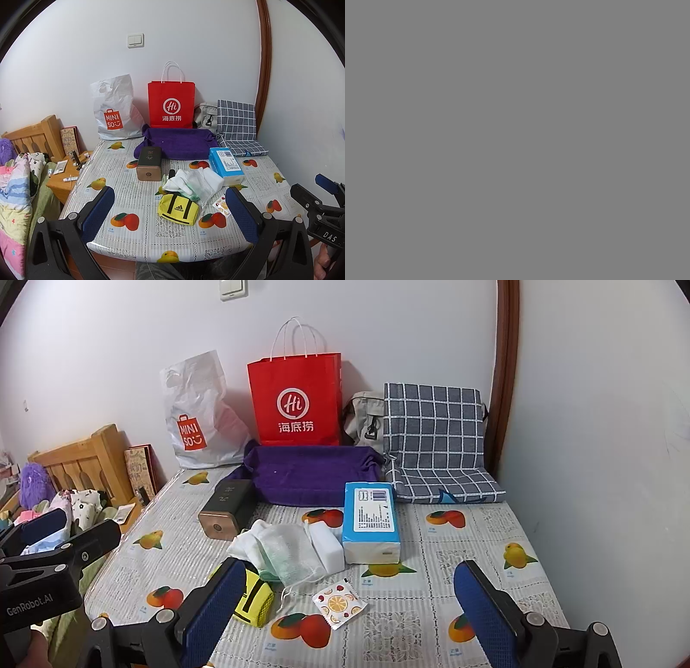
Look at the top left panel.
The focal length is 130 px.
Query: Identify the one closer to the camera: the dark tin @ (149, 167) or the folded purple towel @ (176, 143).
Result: The dark tin is in front.
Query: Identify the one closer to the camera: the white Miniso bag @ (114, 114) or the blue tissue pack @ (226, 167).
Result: The blue tissue pack is in front.
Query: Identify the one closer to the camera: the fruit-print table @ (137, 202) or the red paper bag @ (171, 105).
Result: The fruit-print table is in front.
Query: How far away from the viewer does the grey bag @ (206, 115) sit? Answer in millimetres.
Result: The grey bag @ (206, 115) sits about 685 millimetres away.
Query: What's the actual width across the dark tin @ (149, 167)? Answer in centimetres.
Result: Maybe 7.8 centimetres.
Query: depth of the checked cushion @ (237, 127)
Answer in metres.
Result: That's 0.644 metres.
